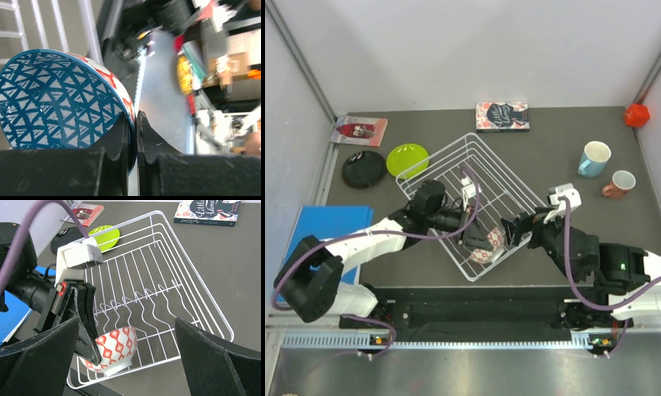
Operator: For this image, determine the depth of point 166,101.
Robot: The depth is 22.6 inches.
Operator: From the camera, how far is the patterned bowl at 57,101?
Robot: 6.9 inches from the camera.
Operator: What's the depth to point 187,151?
Robot: Depth: 26.8 inches.
Operator: Would you say point 116,117 sits under 2.7 inches away from the camera? Return a boolean.
Robot: False
Operator: Point 100,99 further away than point 199,2? Return a boolean.
Robot: False
Operator: Please report how much more distance separates the camera from point 260,39 than from point 84,143.
Robot: Close to 86.2 inches.
